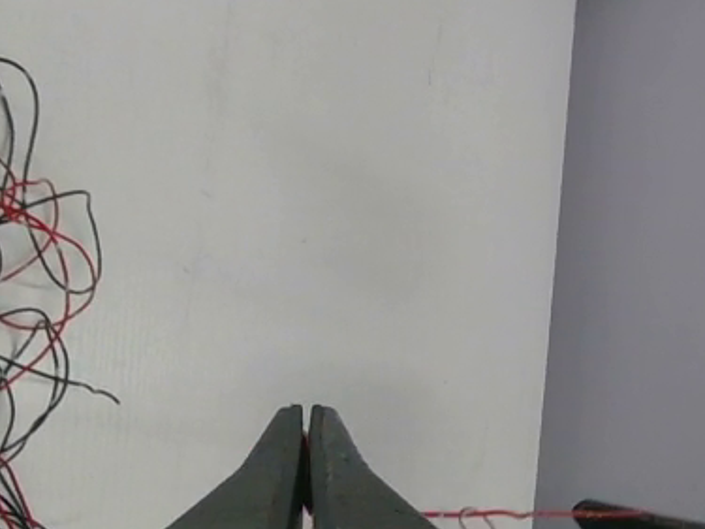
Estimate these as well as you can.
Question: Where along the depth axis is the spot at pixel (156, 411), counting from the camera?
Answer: 364mm.

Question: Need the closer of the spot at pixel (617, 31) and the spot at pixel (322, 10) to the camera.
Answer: The spot at pixel (322, 10).

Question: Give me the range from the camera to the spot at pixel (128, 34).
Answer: 363mm.

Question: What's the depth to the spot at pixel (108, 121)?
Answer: 350mm.

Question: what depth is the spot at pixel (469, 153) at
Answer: 662mm.

